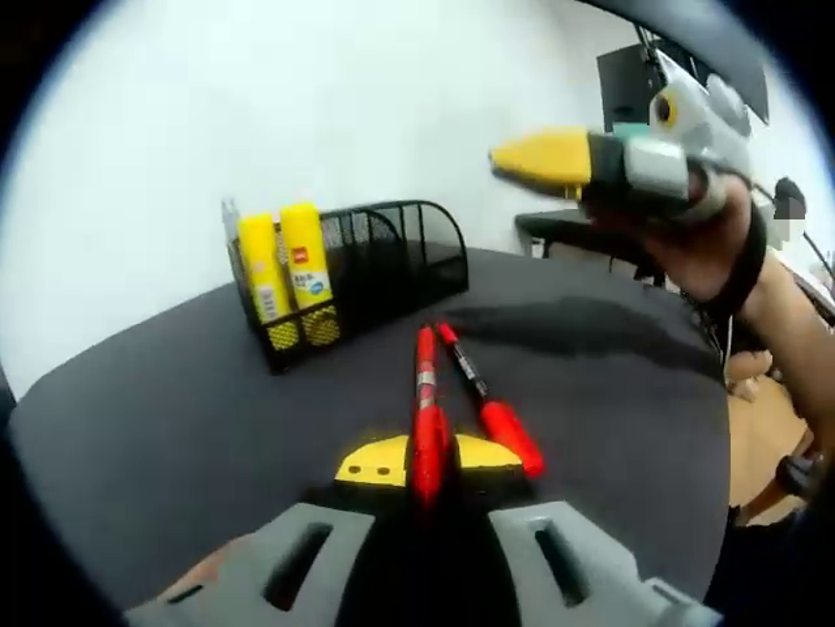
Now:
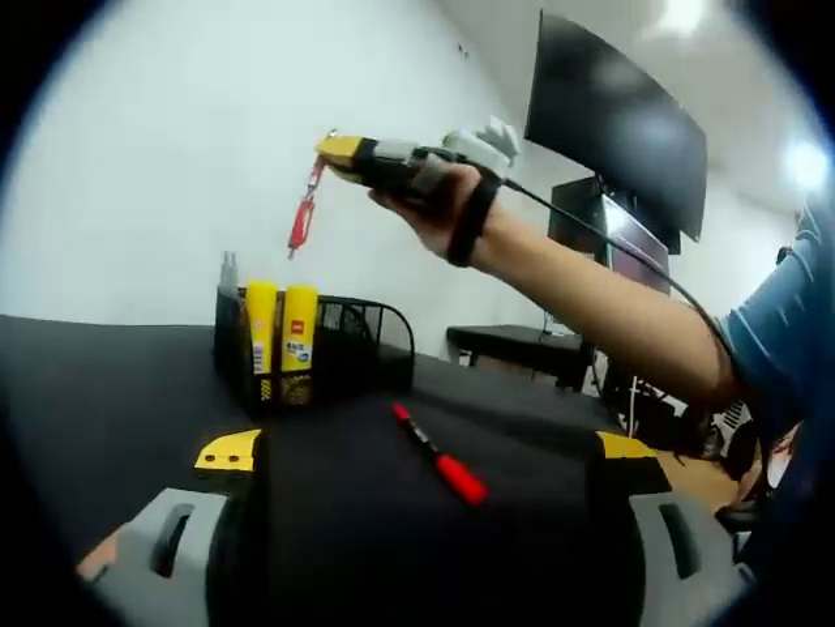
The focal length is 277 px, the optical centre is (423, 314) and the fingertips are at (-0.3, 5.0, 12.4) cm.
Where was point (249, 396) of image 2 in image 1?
[269, 347]
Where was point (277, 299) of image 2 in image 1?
[276, 230]
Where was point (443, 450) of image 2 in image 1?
[491, 393]
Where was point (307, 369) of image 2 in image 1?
[326, 299]
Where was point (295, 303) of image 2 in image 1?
[292, 229]
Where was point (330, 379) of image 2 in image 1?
[364, 302]
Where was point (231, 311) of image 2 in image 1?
[238, 260]
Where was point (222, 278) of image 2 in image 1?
[226, 228]
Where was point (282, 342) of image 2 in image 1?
[291, 277]
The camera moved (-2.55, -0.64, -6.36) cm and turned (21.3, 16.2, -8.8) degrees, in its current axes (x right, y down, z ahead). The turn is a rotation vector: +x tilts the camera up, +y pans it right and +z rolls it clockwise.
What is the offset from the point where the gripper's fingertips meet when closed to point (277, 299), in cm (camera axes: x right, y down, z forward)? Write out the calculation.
Match in image 1: (276, 230)
Lens distortion: large, but it has little effect on this depth
With the camera's turn undone = (276, 230) rotated by (-21.3, -16.2, 8.8) degrees = (179, 299)
Parallax in x = 179 - 277 = -98 px
Pixels from centre = 179 - 423 = -244 px
Depth = (focal length * move right - pixels from centre * move ahead) / parallax = (277 * (-2.55) - (-244) * (-6.36)) / (-98) = (-706.35 - 1551.84) / (-98) = -2258.19 / (-98) = 23.0 cm
Right of the camera ~ -13.5 cm
Down from the camera ~ -1.4 cm
Offset = (right, down, depth) - fingertips = (-13.5, -1.4, 23.0) - (-0.3, 5.0, 12.4) = (-13.2, -6.4, 10.6) cm
If I closed now, would that point be between the fingertips? no
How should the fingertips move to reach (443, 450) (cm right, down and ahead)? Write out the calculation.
Match in image 1: (491, 393)
Lens distortion: too large to triangulate
Depth ~ 20.0 cm
Right of the camera ~ 1.6 cm
Down from the camera ~ 10.8 cm
Offset = (right, down, depth) - fingertips = (1.6, 10.8, 20.0) - (-0.3, 5.0, 12.4) = (1.9, 5.8, 7.6) cm
If I closed now, would that point be between the fingertips? no
